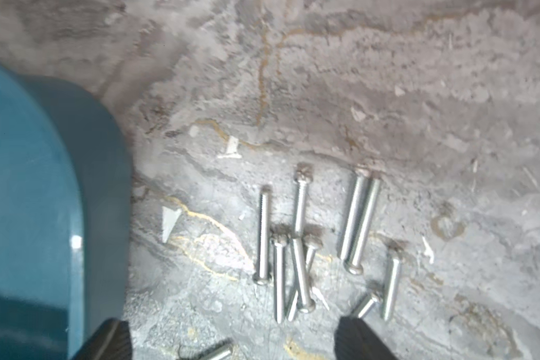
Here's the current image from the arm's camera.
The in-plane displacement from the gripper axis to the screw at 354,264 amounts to 5.2 centimeters to the right and 3.2 centimeters down.
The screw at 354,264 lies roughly 8.5 centimeters from the fingertips.
